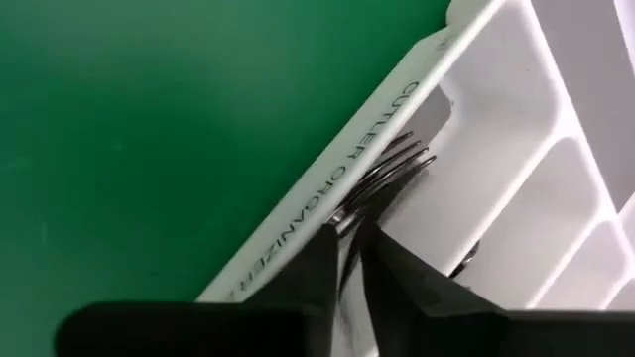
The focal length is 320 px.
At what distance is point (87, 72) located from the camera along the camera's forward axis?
0.320 feet

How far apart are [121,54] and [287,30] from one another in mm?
56

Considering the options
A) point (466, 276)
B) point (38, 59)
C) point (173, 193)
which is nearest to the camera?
point (38, 59)

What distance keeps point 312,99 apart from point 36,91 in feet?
0.291

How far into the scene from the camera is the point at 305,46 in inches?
4.85

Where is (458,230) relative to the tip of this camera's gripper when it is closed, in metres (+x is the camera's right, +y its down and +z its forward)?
(0.039, -0.001, 0.003)

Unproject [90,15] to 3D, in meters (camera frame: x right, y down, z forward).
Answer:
(-0.068, -0.049, 0.095)

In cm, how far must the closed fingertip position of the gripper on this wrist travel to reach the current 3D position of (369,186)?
2.6

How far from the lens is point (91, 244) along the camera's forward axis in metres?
0.109

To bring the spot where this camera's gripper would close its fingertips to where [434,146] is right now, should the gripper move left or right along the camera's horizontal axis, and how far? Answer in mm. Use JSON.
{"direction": "right", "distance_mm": 41}

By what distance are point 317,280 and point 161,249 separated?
0.262 feet

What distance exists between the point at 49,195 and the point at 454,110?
157 mm

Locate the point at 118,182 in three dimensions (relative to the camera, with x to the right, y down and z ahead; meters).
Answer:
(-0.068, 0.001, 0.108)

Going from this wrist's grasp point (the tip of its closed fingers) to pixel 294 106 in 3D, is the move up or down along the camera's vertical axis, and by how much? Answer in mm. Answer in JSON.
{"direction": "up", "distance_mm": 48}

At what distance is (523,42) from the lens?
4.08 inches

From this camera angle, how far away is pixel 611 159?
0.225 metres

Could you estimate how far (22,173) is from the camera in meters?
0.097

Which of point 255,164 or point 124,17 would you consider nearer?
point 124,17

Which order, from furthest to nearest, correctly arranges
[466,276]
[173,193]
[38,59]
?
[466,276]
[173,193]
[38,59]

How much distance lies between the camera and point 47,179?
100 mm

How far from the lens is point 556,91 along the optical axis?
10.8cm

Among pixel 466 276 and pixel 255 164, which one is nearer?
pixel 255 164

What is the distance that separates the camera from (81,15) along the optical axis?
0.094m

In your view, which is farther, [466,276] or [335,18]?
[466,276]

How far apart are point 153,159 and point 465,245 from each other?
0.111m

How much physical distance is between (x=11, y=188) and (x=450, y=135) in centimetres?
16.0

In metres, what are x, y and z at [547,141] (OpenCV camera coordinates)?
(0.080, -0.014, 0.112)
